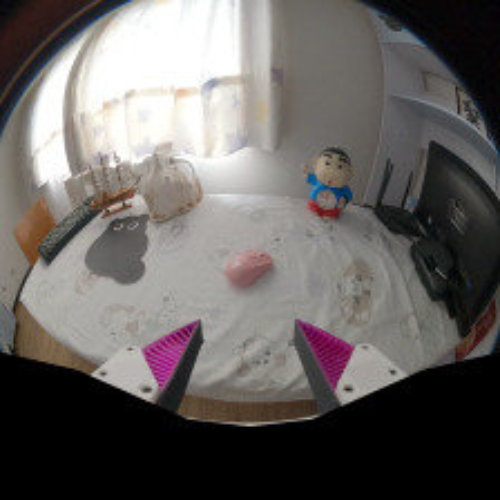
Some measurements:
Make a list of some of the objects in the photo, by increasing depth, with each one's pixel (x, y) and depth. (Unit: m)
1. pink computer mouse: [246, 266], 0.391 m
2. white tablecloth: [349, 277], 0.414 m
3. gray mouse pad: [117, 253], 0.435 m
4. cartoon boy figurine: [333, 170], 0.470 m
5. white fabric bag: [168, 193], 0.512 m
6. wooden model ship: [106, 195], 0.519 m

